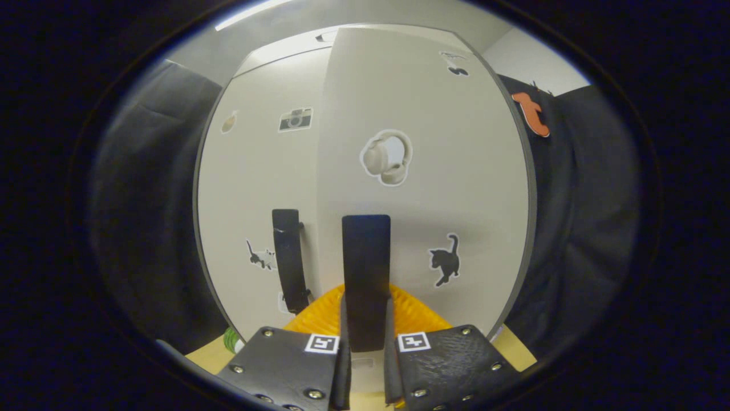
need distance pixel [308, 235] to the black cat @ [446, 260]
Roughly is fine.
137 millimetres
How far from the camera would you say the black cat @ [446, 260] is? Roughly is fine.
159 millimetres from the camera.
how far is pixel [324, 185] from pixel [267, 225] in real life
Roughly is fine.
Around 82 millimetres.
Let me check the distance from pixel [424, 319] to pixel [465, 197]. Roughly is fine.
My estimate is 126 millimetres.
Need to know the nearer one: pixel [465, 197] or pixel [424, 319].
Pixel [424, 319] is in front.
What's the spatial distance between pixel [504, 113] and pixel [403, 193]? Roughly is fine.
Best guess: 177 millimetres.
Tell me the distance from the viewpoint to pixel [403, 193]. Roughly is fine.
I'd say 160 millimetres.
